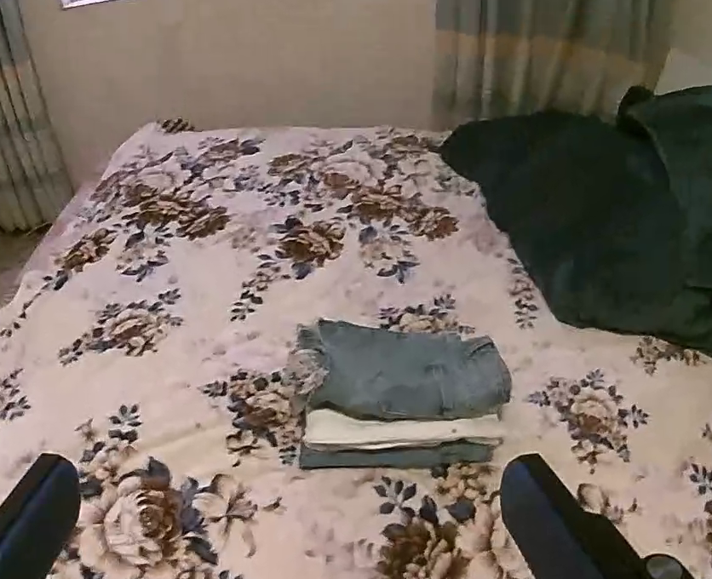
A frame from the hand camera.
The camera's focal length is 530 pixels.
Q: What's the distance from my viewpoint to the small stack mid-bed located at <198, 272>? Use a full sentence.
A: The small stack mid-bed located at <198, 272> lies at roughly 115.3 cm from the camera.
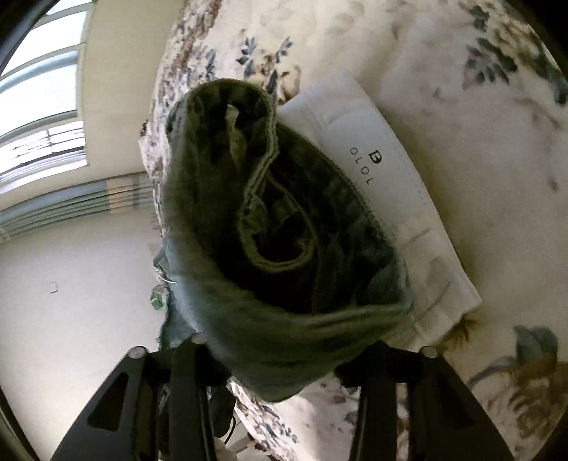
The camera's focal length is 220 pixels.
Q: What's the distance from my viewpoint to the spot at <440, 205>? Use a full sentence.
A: The spot at <440, 205> lies at roughly 9.5 cm from the camera.
